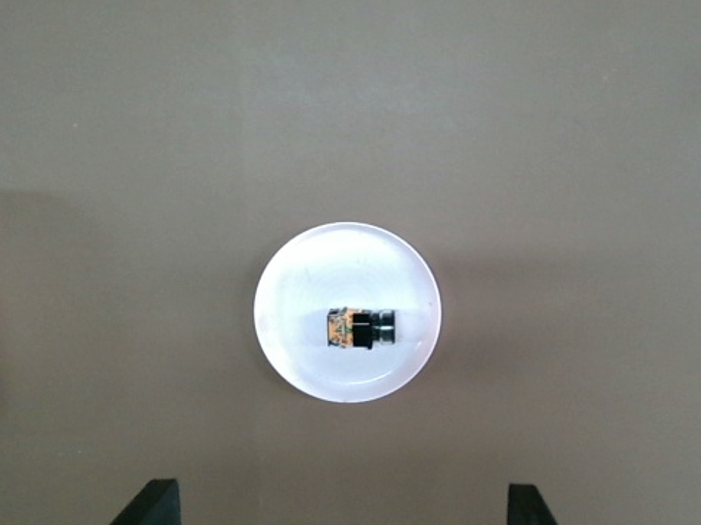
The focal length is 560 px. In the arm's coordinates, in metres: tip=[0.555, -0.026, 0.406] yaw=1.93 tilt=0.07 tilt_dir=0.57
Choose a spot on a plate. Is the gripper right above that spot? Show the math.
Plate: at (345, 263)
Where the gripper would land: (365, 278)
Error right in the image ≈ -0.019 m
Error up in the image ≈ 0.017 m
Image right, in the arm's axes = (cos(yaw), sin(yaw)) = (cos(1.93), sin(1.93)) = (-0.352, 0.936)
Image up, in the arm's axes = (-sin(yaw), cos(yaw)) = (-0.936, -0.352)
Move = error right × image right + error up × image up = -0.019 × (-0.352, 0.936) + 0.017 × (-0.936, -0.352) = (-0.009, -0.024) m
Target = tip + move = (0.555, -0.026) + (-0.009, -0.024) = (0.546, -0.050) m
Length of the move = √((-0.009)² + (-0.024)²) = 0.026 m
Lined up (within 0.02 m)? 0.026 ≥ 0.02, so no
